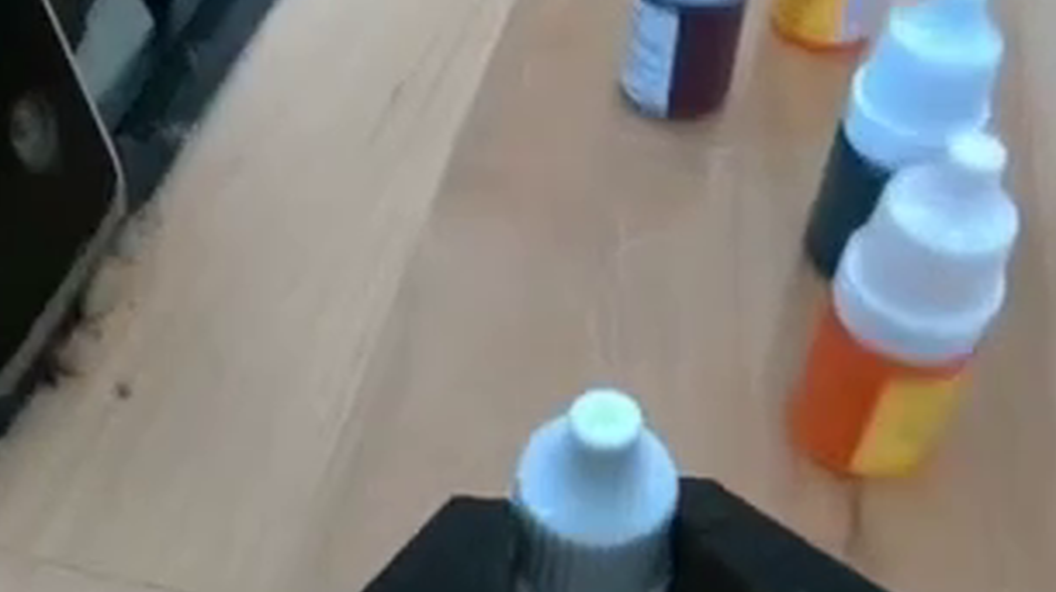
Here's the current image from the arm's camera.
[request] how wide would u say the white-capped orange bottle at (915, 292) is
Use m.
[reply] roughly 0.017 m
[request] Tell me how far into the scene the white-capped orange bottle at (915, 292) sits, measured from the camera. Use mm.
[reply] roughly 119 mm
